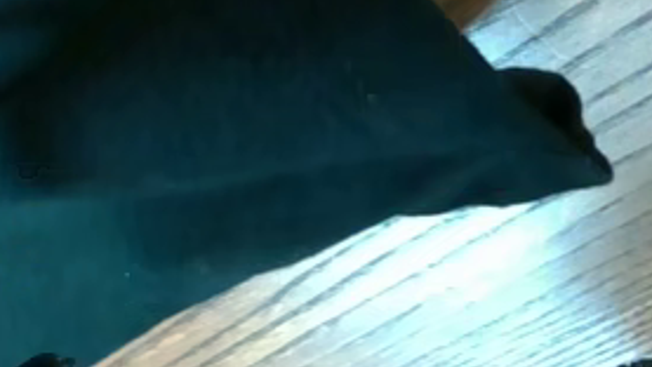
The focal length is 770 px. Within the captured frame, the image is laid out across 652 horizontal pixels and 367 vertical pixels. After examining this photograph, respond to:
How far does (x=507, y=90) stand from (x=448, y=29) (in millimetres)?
20

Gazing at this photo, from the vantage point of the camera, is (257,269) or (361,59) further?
(257,269)

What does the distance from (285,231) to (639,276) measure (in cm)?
9.3

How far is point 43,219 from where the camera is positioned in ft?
0.614

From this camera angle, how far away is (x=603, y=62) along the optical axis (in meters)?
0.164

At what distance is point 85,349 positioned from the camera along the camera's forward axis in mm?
213

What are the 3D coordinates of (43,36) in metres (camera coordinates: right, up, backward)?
(-0.059, 0.031, -0.160)

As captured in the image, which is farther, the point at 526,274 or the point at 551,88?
the point at 526,274

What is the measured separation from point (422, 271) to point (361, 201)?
0.098 feet

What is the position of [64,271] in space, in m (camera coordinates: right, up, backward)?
(-0.066, -0.022, -0.198)

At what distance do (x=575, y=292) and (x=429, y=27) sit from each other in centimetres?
9.3

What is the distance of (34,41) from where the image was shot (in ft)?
0.528

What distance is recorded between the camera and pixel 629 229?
191 millimetres

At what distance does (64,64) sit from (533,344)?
143 mm

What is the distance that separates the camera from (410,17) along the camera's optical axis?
0.148 m

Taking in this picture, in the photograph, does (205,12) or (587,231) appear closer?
(205,12)

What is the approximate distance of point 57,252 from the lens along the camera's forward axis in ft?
0.638

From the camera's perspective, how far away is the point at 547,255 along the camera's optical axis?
0.645 ft

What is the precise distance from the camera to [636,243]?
0.194m

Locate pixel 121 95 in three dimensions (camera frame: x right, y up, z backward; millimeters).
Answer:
(-43, 19, -162)

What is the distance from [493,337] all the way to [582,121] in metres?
0.071
